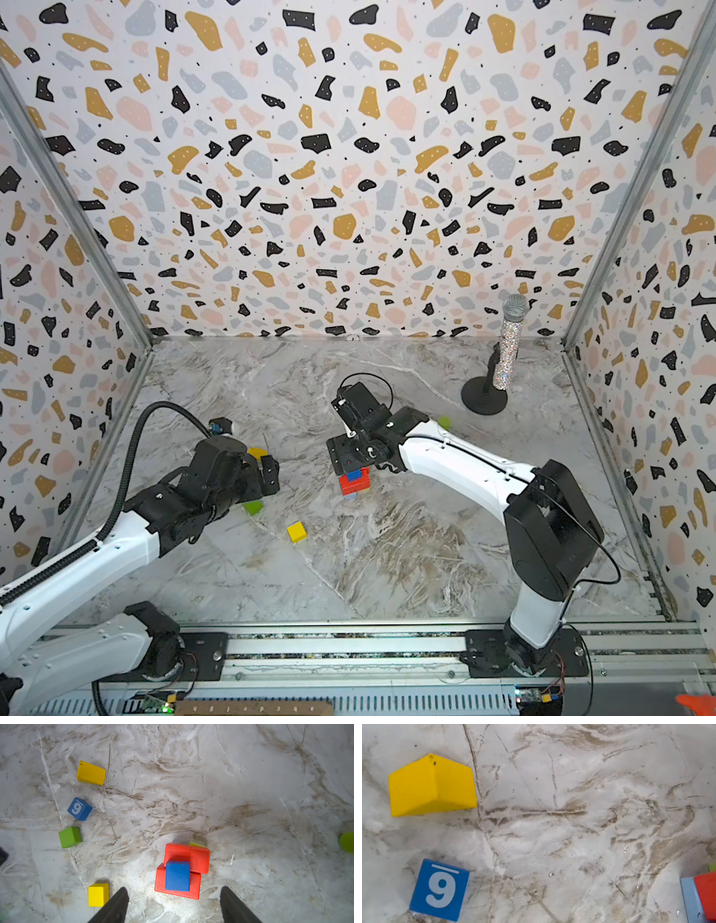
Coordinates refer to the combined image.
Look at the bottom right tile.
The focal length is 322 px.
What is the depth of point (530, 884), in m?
0.227
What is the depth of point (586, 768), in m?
0.263
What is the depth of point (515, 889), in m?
0.224
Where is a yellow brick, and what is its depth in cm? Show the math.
Position in the image: (433, 785)
Opposite edges: (388, 788), (473, 778)
Apparent size = √((473 - 388)² + (788 - 778)²) = 86 px
Real size ≈ 5.7 cm
Distance from the camera = focal length × real size / apparent size = 322 × 5.7 / 86 = 21.3 cm
